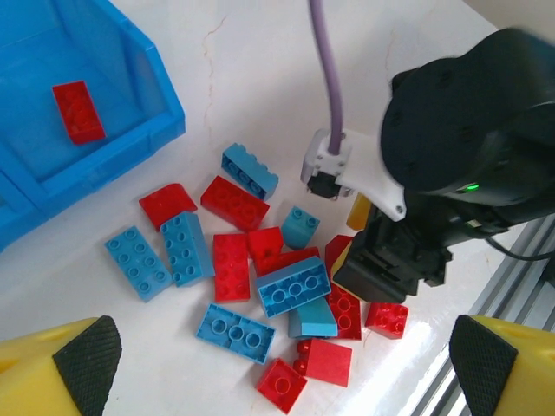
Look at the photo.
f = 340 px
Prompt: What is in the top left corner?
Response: a blue plastic bin

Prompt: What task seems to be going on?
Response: sorting toy bricks

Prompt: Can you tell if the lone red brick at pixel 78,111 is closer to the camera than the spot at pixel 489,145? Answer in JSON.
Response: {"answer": false}

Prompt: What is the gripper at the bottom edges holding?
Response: nothing

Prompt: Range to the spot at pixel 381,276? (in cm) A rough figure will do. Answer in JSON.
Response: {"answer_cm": 25}

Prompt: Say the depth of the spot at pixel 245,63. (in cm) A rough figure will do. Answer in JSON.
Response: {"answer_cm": 45}

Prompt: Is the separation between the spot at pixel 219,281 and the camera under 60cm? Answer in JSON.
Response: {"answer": true}

